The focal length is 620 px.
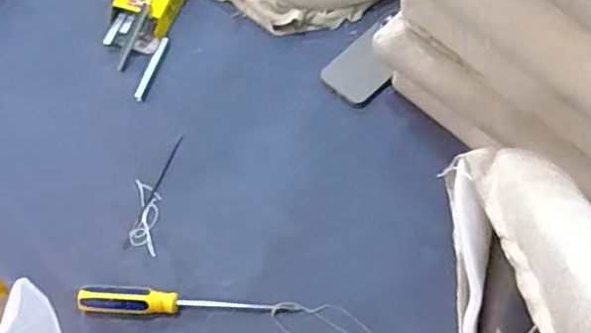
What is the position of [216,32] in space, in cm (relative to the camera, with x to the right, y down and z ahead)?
(-11.3, -19.4, 92.6)

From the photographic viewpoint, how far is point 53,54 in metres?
0.935

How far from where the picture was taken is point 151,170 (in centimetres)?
83.6

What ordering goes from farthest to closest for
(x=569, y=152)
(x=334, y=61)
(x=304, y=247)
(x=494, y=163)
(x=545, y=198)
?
(x=334, y=61), (x=304, y=247), (x=569, y=152), (x=494, y=163), (x=545, y=198)

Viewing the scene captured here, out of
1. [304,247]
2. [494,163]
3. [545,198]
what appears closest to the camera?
[545,198]

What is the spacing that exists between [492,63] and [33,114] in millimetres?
643

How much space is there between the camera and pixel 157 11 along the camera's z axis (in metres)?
0.920

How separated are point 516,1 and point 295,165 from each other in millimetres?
378

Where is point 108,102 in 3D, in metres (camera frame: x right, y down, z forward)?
(-0.261, -0.089, 0.902)

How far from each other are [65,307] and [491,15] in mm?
585

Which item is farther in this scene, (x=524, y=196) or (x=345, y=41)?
(x=345, y=41)

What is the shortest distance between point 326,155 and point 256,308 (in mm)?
220

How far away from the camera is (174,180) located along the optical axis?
2.719 ft

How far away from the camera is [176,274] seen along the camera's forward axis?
763 mm

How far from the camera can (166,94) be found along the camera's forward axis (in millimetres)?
887

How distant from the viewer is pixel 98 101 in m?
0.906

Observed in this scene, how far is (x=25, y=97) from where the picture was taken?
3.049 ft

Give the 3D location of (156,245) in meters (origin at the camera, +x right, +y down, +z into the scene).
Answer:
(-0.173, 0.099, 0.785)

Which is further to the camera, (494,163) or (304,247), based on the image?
(304,247)

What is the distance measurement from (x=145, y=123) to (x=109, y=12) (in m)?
0.188

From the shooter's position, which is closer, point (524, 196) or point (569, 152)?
point (524, 196)

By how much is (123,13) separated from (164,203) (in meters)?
0.300

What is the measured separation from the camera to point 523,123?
68.1cm
